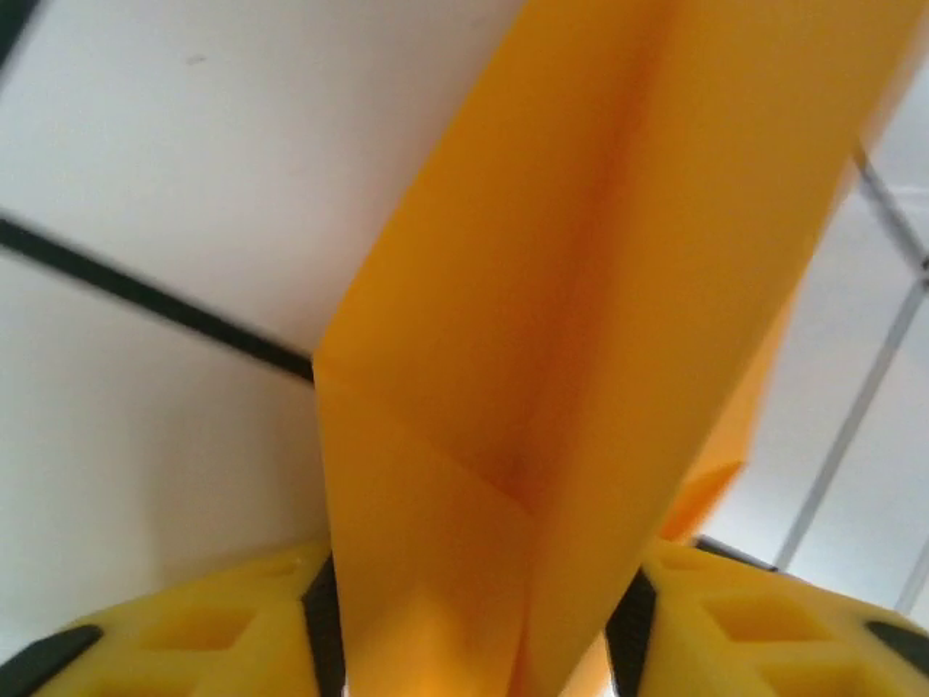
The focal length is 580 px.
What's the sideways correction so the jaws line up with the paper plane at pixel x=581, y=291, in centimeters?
1.7cm to the right to line up with the paper plane at pixel x=581, y=291.
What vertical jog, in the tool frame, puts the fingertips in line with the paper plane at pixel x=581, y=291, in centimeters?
The gripper's vertical error to the paper plane at pixel x=581, y=291, expressed in its own frame, is 4.0cm up.
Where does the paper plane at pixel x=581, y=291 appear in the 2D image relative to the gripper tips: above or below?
The paper plane at pixel x=581, y=291 appears above the gripper tips in the 2D image.
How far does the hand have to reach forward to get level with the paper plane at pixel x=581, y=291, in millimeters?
Close to 21mm.
